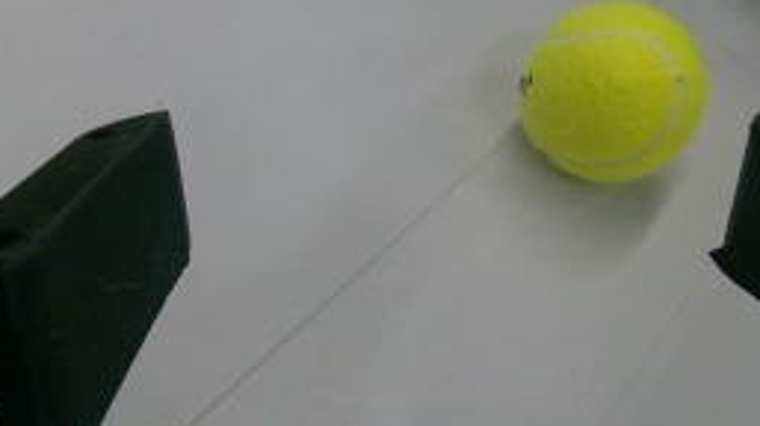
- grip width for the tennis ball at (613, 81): 6cm
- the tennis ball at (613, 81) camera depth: 21cm
